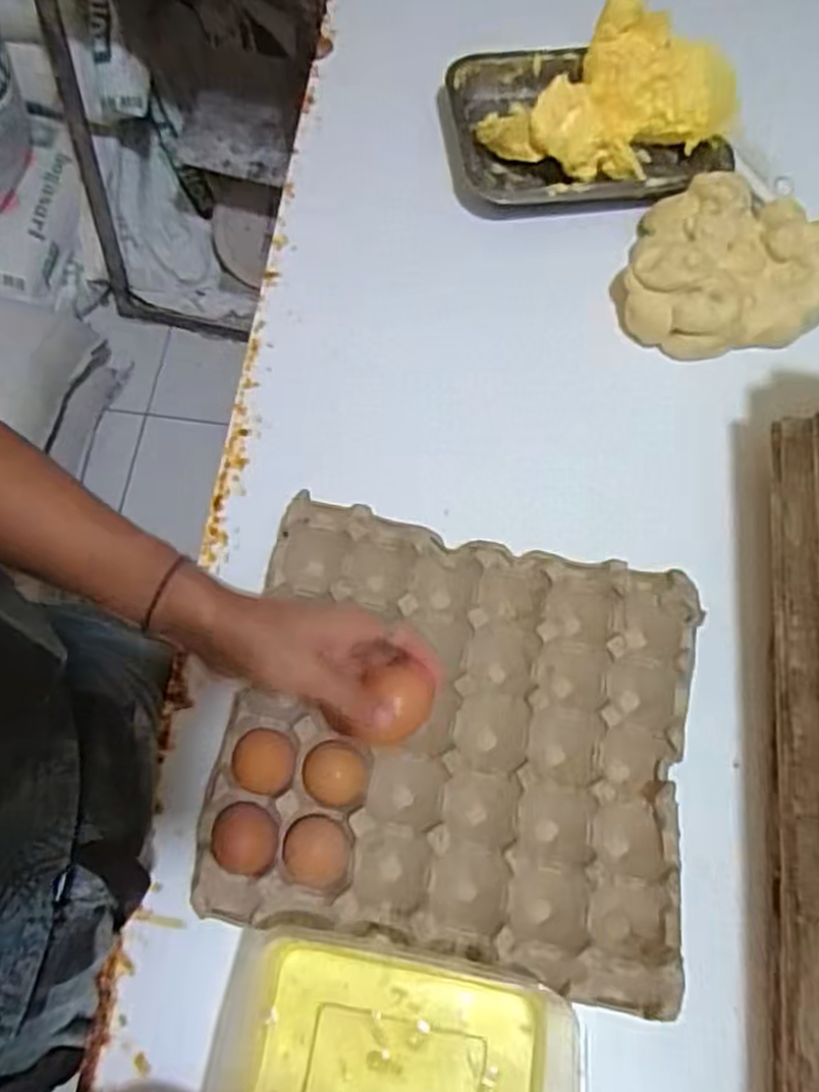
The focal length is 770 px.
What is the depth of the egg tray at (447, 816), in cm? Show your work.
Edges: (204, 793), (679, 893)
Physical size ≈ 34.2 cm
Size in pixels = sqrt((679 - 204)^2 + (893 - 793)^2) = 485 px
Depth = focal length * physical size / size in pixels = 770 * 34.2 / 485 = 54.3 cm
